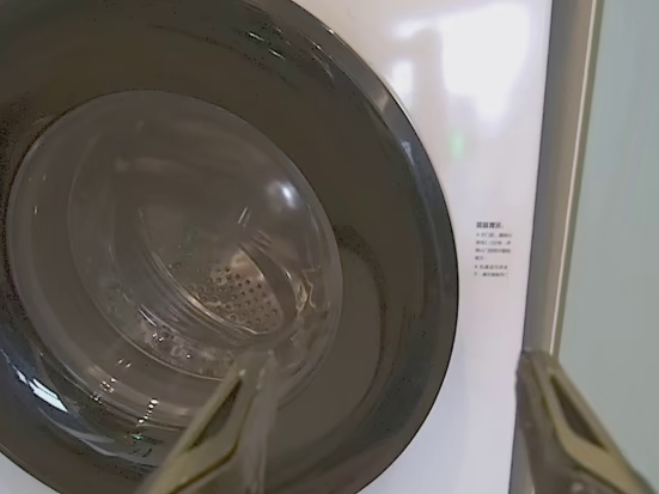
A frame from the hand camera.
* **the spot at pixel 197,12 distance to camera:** 45.2 cm
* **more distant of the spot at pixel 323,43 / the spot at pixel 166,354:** the spot at pixel 166,354
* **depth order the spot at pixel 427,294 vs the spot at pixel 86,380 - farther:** the spot at pixel 86,380
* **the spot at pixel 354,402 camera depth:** 51.4 cm
